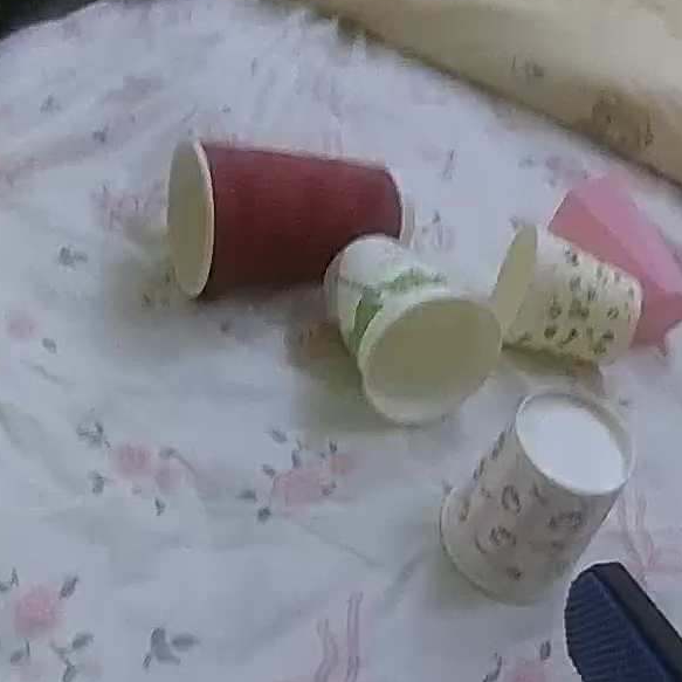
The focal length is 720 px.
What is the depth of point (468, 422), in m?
0.350
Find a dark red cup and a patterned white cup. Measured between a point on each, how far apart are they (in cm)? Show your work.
Dark red cup: at (256, 218), depth ≈ 36.1 cm
Patterned white cup: at (543, 493), depth ≈ 24.8 cm
Offset in the image plane ≈ 16.1 cm
Depth offset = 36.1 - 24.8 = 11.3 cm
Straight-line distance = √(offset in the image plane² + depth offset²) = √(16.1² + 11.3²) = 19.7 cm
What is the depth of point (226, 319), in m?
0.391
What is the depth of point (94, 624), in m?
0.261
